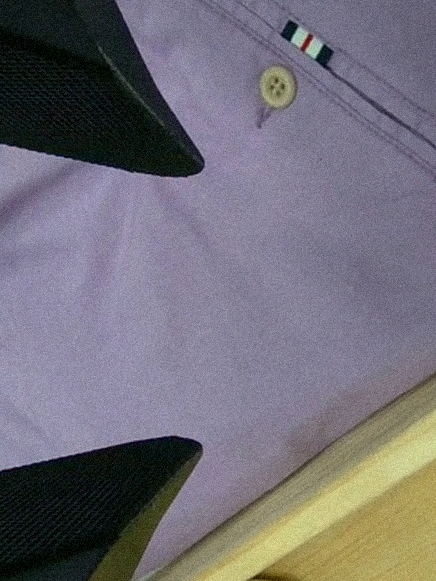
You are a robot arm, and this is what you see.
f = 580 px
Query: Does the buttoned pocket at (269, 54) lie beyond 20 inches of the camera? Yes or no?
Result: No
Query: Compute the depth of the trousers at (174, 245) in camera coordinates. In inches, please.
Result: 10.2 inches
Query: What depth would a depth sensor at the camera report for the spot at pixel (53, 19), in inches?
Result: 2.8 inches
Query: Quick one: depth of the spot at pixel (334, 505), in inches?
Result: 9.2 inches
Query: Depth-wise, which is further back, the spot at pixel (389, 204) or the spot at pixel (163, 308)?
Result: The spot at pixel (163, 308)
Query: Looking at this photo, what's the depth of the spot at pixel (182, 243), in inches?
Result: 10.1 inches
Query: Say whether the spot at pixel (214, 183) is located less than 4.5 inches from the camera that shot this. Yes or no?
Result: No
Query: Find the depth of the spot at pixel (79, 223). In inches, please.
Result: 11.3 inches
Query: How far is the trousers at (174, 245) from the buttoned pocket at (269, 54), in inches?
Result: 3.5 inches
